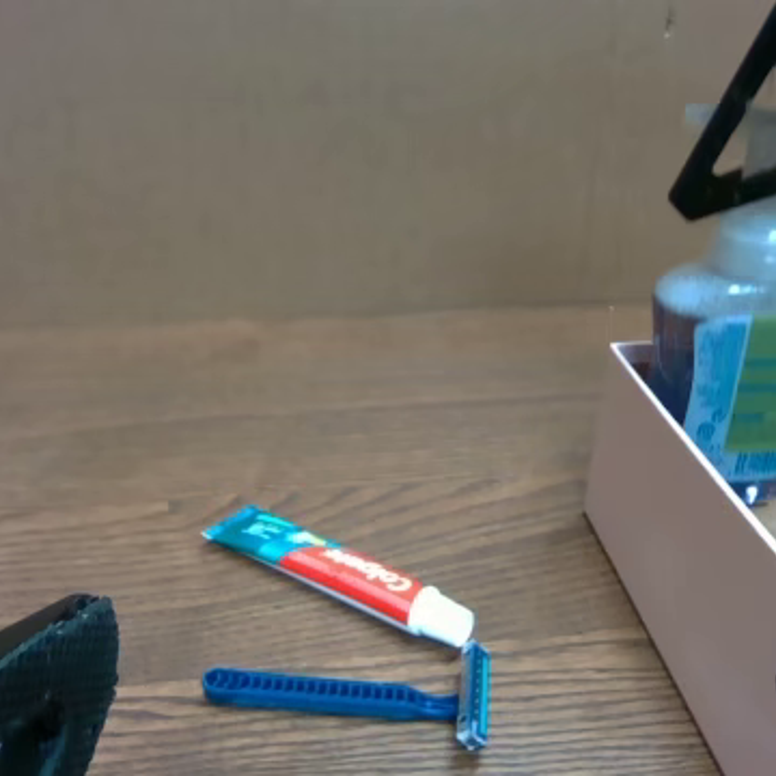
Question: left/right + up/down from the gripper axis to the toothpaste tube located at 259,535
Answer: Left by 9.2cm, down by 14.5cm.

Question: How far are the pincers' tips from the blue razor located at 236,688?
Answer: 21.2cm.

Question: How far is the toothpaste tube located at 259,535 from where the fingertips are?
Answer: 27.0cm.

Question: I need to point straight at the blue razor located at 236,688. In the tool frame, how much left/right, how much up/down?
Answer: Left by 8.2cm, down by 15.3cm.

